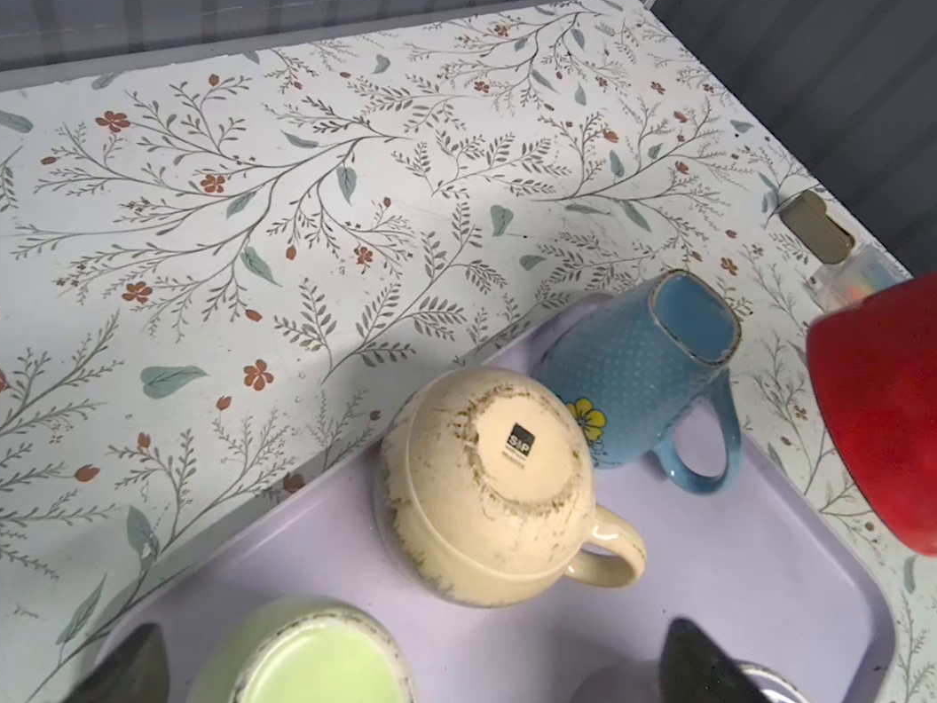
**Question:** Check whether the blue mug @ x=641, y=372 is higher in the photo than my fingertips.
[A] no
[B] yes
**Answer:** [B] yes

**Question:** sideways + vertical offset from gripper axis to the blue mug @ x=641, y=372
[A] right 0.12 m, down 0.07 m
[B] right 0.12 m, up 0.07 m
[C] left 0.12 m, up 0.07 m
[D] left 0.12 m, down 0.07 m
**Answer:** [A] right 0.12 m, down 0.07 m

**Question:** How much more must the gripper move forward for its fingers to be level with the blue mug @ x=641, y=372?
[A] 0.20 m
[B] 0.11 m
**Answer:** [A] 0.20 m

